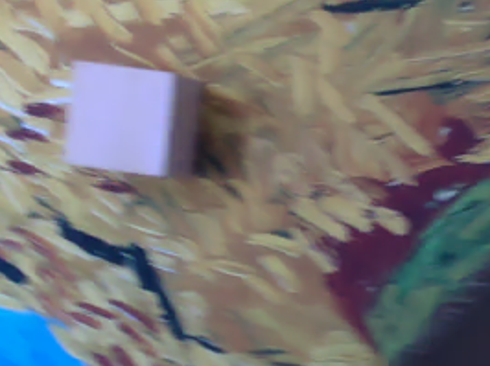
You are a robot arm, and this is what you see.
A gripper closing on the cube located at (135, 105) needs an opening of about 7.5cm.
